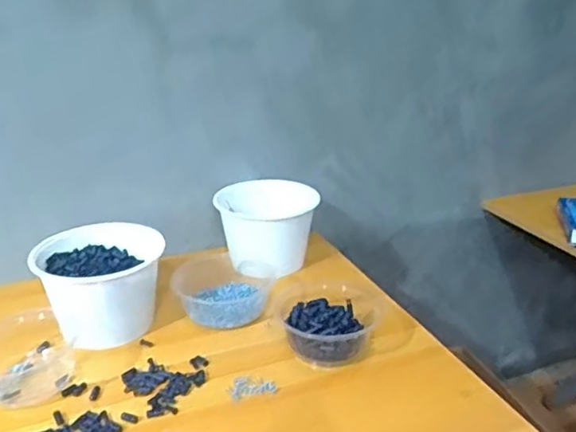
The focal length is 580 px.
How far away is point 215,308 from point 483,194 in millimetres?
588

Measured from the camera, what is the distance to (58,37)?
770 mm

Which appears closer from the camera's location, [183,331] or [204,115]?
[183,331]

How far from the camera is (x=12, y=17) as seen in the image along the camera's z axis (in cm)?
74.3

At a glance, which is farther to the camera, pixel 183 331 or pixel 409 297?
pixel 409 297

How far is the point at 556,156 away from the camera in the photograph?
119.5 cm

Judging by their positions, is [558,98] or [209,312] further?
[558,98]

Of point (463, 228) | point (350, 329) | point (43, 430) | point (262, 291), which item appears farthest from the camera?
point (463, 228)

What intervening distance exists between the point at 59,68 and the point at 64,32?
0.05 meters

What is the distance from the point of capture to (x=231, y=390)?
2.116 ft

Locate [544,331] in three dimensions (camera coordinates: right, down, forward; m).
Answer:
(0.510, 0.229, 1.163)

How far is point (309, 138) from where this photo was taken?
0.94 m

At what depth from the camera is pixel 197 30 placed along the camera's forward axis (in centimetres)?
81.4

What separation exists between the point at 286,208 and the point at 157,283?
0.23 metres

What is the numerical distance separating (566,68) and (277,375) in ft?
2.36

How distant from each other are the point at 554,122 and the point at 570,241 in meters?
0.32

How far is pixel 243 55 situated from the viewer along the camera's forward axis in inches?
33.62

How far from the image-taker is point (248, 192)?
0.87m

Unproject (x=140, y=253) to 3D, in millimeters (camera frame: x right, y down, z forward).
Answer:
(-199, 51, 781)

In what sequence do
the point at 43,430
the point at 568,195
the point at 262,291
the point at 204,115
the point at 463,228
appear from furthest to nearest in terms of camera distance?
1. the point at 463,228
2. the point at 568,195
3. the point at 204,115
4. the point at 262,291
5. the point at 43,430

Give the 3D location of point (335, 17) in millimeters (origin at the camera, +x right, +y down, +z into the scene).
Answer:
(70, -297, 870)

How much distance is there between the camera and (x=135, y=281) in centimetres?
72.8

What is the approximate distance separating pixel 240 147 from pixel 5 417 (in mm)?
488
